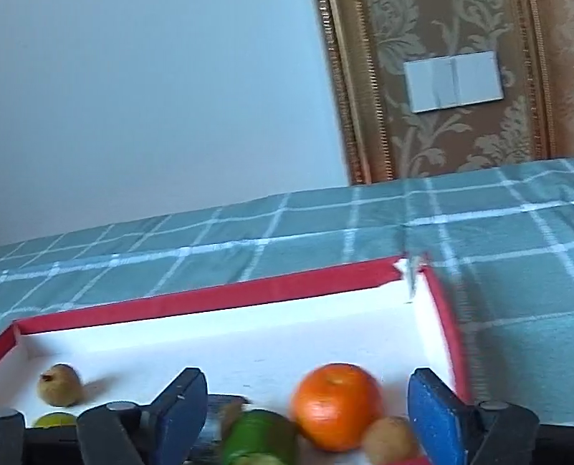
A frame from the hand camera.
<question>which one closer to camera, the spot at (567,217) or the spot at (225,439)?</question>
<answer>spot at (225,439)</answer>
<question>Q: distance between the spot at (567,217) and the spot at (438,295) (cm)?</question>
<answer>23.5</answer>
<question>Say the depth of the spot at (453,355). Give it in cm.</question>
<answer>24.6</answer>
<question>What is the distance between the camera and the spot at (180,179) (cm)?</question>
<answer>95.9</answer>
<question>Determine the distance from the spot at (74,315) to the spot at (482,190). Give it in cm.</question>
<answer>44.4</answer>
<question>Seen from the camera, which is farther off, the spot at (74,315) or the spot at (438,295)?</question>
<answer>spot at (74,315)</answer>
